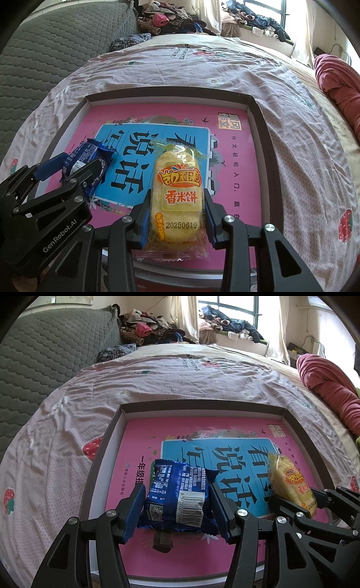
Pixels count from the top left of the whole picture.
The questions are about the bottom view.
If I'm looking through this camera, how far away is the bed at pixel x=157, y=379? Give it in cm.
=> 30.7 cm
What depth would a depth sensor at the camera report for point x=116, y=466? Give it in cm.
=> 15.8 cm
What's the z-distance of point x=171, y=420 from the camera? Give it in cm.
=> 20.9 cm
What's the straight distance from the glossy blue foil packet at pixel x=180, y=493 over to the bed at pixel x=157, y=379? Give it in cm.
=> 29.3 cm
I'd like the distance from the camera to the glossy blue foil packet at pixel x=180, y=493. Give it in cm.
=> 10.9 cm
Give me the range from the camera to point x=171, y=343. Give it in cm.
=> 115.7 cm
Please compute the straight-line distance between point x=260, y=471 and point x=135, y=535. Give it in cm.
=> 15.7 cm
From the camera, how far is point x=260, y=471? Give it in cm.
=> 15.0 cm
